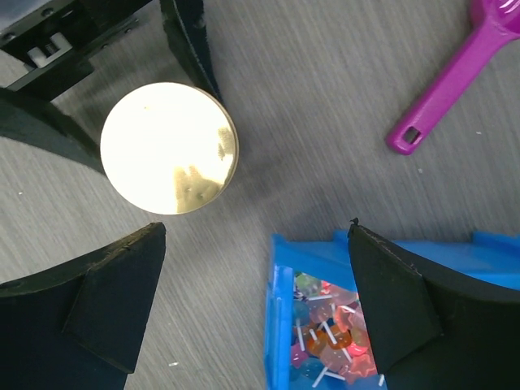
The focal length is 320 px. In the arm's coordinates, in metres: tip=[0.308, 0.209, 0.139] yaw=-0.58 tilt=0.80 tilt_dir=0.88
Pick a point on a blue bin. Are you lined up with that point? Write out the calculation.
Blue bin: pixel (490, 259)
Going straight down, the gripper lands at: (241, 204)
Offset right in the image ≈ 0.181 m
Offset up in the image ≈ -0.036 m
Image right, in the arm's axes = (cos(yaw), sin(yaw)) = (cos(-0.58), sin(-0.58)) = (0.836, -0.548)
Image up, in the arm's axes = (-sin(yaw), cos(yaw)) = (0.548, 0.836)
Move = offset right * image right + offset up * image up = 0.181 * (0.836, -0.548) + (-0.036) * (0.548, 0.836) = (0.132, -0.129) m
Target = tip + move = (0.308, 0.209) + (0.132, -0.129) = (0.440, 0.080) m
Distance to move = sqrt(0.132^2 + (-0.129)^2) = 0.185 m
Lined up (within 0.02 m)? 0.185 >= 0.02, so no
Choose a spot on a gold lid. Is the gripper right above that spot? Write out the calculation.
Gold lid: pixel (171, 141)
Going straight down, the gripper lands at: (241, 204)
Offset right in the image ≈ -0.047 m
Offset up in the image ≈ 0.047 m
Image right, in the arm's axes = (cos(yaw), sin(yaw)) = (cos(-0.58), sin(-0.58)) = (0.836, -0.548)
Image up, in the arm's axes = (-sin(yaw), cos(yaw)) = (0.548, 0.836)
Move = offset right * image right + offset up * image up = -0.047 * (0.836, -0.548) + 0.047 * (0.548, 0.836) = (-0.014, 0.065) m
Target = tip + move = (0.308, 0.209) + (-0.014, 0.065) = (0.294, 0.274) m
Distance to move = sqrt((-0.014)^2 + 0.065^2) = 0.066 m
Lined up (within 0.02 m)? 0.066 >= 0.02, so no
